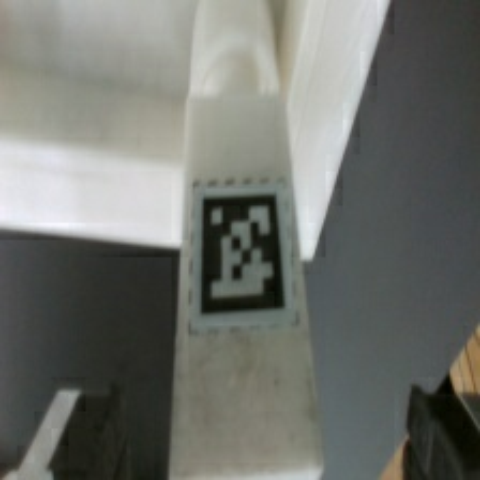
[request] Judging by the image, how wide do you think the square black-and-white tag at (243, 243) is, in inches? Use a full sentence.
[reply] A grasp on the square black-and-white tag at (243, 243) requires a jaw opening of about 1.0 in.
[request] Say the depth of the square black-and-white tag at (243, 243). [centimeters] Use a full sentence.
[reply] The z-distance from the camera to the square black-and-white tag at (243, 243) is 8.9 cm.
